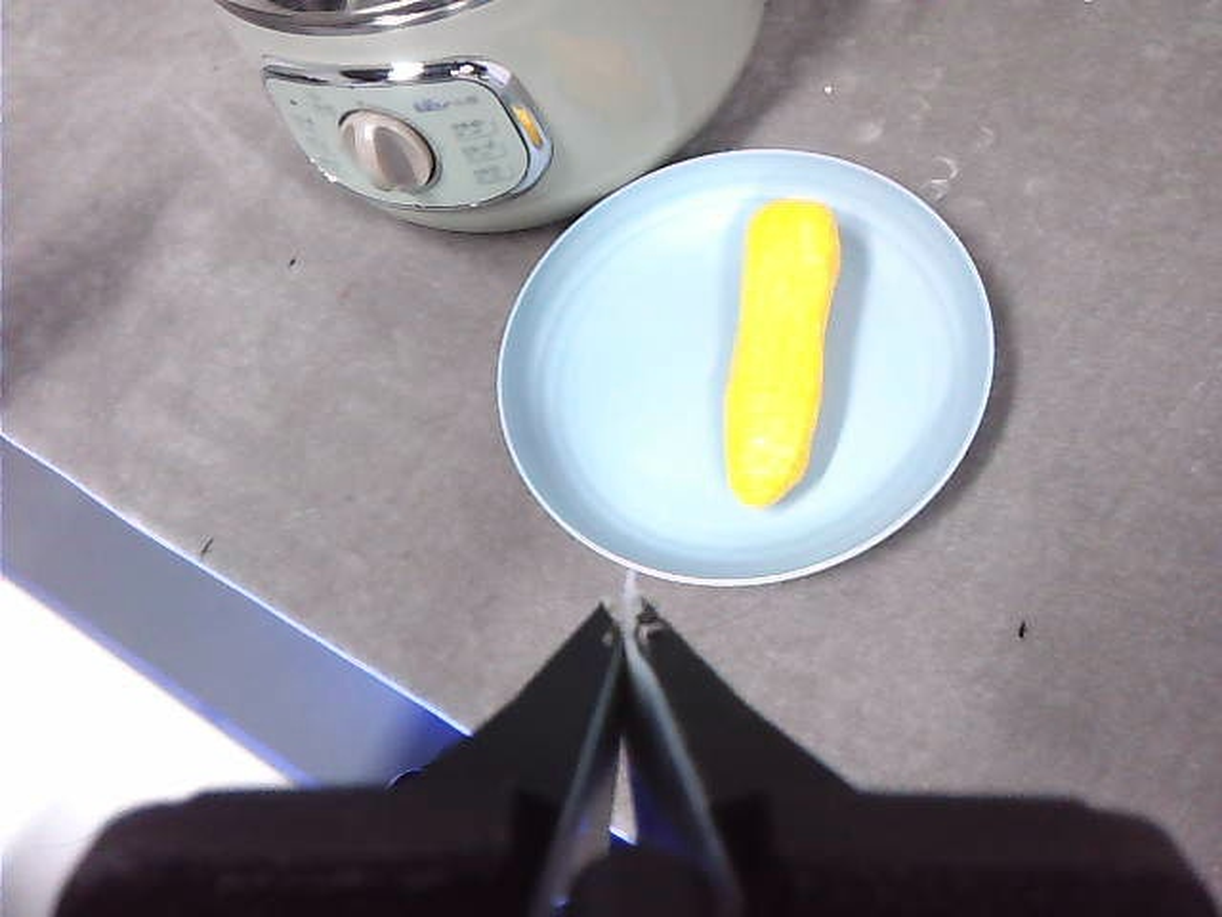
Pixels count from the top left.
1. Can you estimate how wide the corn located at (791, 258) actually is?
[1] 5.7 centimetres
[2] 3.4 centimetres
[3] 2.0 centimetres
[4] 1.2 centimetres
2
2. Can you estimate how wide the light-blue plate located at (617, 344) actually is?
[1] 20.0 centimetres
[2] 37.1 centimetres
1
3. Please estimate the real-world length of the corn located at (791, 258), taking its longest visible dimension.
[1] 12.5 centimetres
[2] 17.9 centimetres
1
